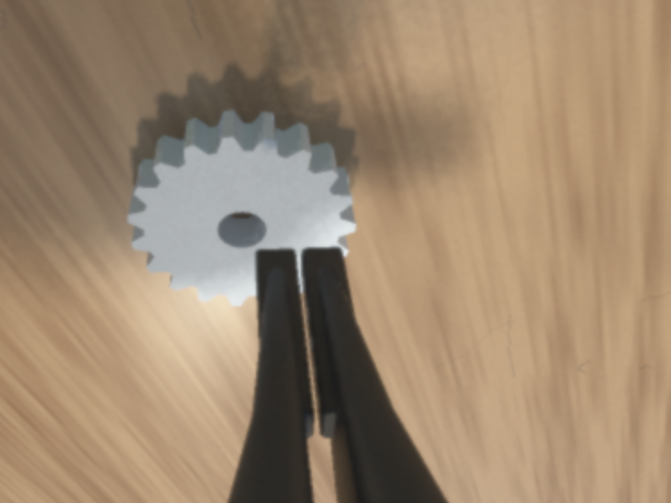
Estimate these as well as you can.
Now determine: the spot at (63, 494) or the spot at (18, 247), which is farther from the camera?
The spot at (63, 494).
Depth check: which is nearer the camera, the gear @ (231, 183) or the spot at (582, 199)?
The gear @ (231, 183).
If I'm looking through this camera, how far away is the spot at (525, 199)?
16.3 centimetres.
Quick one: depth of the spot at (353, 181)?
15.3 centimetres.
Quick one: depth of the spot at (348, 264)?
17.2 centimetres.
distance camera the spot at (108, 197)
14.8 centimetres.
